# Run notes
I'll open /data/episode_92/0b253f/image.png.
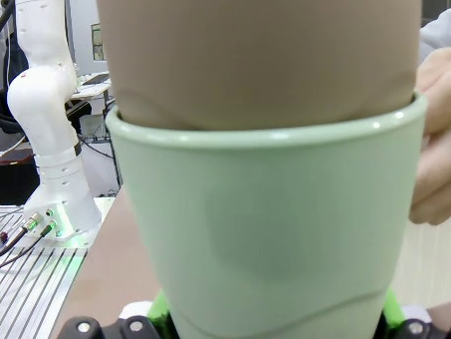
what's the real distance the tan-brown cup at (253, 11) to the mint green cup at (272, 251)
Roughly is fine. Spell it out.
forty-four millimetres
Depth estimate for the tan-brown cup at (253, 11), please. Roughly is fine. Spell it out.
fifty-three millimetres
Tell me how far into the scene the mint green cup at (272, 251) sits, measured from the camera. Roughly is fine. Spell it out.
sixty-eight millimetres
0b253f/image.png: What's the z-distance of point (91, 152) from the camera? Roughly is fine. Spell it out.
two thousand four hundred eighty-six millimetres
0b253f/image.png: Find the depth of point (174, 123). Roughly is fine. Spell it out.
sixty-four millimetres
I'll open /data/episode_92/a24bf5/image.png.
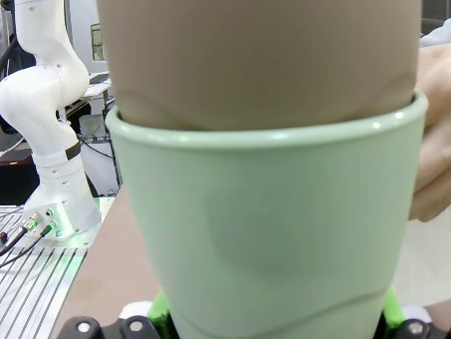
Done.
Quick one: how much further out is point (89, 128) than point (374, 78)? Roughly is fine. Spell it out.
two thousand five hundred fifty-seven millimetres
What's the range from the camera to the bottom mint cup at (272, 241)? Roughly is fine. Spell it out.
sixty-eight millimetres
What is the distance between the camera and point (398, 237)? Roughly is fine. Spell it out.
eighty millimetres
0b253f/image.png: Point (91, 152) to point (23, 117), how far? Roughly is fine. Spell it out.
one thousand nine hundred twenty-three millimetres
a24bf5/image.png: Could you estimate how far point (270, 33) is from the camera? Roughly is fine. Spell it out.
fifty-five millimetres
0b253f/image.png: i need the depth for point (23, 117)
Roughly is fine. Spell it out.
six hundred forty-nine millimetres
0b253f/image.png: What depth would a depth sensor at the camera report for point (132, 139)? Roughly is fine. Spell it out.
sixty-eight millimetres
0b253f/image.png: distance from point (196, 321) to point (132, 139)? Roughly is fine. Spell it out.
forty-nine millimetres
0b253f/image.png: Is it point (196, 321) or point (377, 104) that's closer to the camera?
point (377, 104)
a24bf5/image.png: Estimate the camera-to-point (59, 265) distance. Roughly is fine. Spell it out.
seven hundred eighteen millimetres
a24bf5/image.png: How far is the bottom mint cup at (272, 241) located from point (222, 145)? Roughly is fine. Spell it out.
twenty-two millimetres
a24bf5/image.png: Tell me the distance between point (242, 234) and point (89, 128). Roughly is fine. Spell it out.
two thousand seven hundred seventy-eight millimetres
